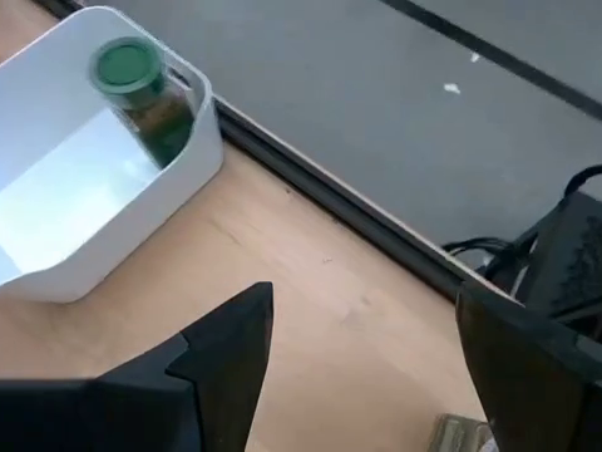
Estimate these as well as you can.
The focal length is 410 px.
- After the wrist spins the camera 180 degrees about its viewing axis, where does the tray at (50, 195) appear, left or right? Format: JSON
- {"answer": "right"}
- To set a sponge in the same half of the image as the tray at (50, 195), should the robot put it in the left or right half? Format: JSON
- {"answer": "left"}
